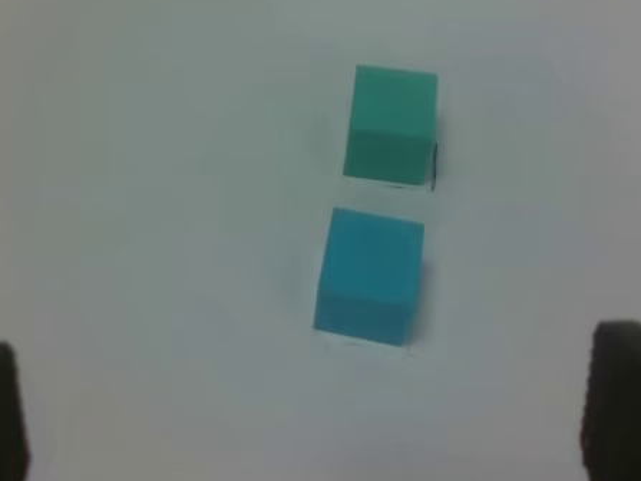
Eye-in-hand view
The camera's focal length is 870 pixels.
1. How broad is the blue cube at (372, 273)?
4.1 cm
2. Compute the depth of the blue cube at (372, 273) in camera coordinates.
35.9 cm
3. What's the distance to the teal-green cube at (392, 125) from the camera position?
40.9 cm
